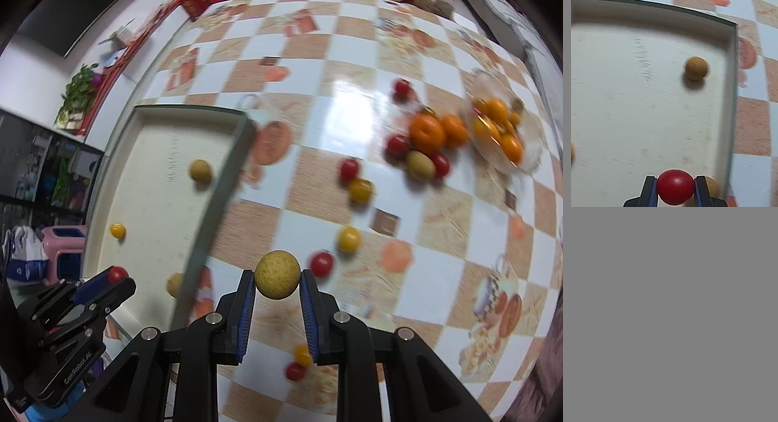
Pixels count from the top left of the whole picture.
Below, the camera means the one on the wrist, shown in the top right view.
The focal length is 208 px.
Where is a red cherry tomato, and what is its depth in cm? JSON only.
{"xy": [675, 191], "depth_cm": 10.4}
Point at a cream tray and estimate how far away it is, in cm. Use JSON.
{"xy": [620, 17], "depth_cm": 22.5}
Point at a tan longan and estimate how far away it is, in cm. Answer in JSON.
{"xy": [696, 68], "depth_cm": 19.8}
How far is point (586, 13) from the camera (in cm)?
22.0
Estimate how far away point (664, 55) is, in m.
0.22
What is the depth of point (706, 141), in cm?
20.1
